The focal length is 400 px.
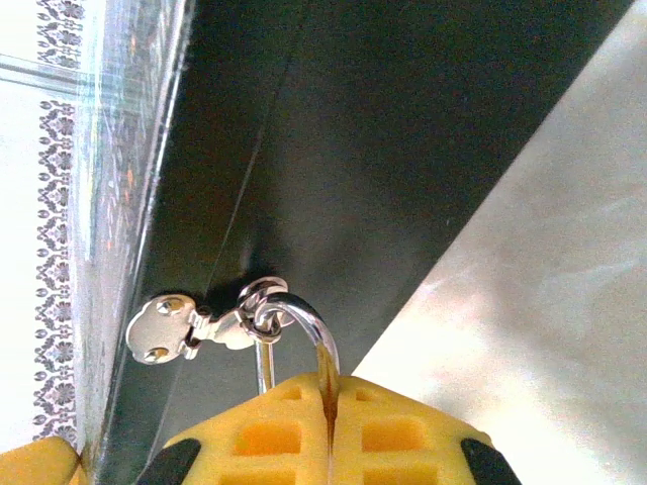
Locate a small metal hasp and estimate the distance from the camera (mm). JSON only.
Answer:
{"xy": [162, 329], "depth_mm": 84}

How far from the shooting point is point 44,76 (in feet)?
2.012

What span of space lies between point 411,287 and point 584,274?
0.160 ft

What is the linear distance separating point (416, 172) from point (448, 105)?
0.016 m

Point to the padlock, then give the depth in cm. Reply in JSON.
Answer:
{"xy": [305, 321], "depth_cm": 8.4}

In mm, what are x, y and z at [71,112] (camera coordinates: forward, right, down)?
(649, -416, -221)

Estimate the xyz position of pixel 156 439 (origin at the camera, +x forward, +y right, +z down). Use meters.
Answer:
(0.122, -0.052, 0.060)

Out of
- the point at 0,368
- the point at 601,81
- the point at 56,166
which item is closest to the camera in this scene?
the point at 601,81

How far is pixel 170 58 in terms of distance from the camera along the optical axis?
0.054 meters

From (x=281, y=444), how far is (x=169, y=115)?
0.059 metres

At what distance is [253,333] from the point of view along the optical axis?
9.1cm

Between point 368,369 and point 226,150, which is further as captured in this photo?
point 368,369

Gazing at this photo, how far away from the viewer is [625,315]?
3.25 inches

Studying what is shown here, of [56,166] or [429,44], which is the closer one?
[429,44]

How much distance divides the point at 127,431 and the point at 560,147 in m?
0.138

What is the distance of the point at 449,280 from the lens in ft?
0.389

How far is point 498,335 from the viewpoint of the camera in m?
0.105

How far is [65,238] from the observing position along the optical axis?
61.3 centimetres

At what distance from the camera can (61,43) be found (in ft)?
1.865
